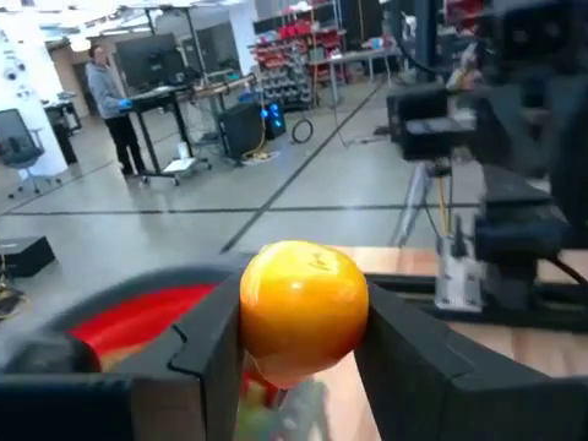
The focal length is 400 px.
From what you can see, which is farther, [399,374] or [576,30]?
[576,30]

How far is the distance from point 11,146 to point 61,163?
599 mm

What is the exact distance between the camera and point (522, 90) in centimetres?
28.3

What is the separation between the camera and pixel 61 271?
273.9 cm

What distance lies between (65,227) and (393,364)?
4058 mm

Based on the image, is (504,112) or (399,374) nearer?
(399,374)

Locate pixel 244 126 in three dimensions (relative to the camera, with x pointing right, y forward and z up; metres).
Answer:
(-0.559, 4.387, 1.040)

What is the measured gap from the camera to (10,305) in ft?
7.879

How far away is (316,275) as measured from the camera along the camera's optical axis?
8.7 centimetres

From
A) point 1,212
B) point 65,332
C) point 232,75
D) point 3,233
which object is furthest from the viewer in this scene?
point 232,75

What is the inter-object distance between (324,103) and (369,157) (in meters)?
2.642

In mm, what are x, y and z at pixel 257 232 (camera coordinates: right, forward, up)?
(-261, 2803, -83)

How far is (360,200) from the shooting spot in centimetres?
299.1

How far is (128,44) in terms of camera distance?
3495mm

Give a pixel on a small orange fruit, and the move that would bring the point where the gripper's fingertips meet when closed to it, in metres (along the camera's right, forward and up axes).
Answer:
[304, 304], offset (0.001, -0.027, 0.003)

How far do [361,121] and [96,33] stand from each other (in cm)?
372.0

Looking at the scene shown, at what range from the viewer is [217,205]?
3.397 metres

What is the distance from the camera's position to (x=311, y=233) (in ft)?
8.718
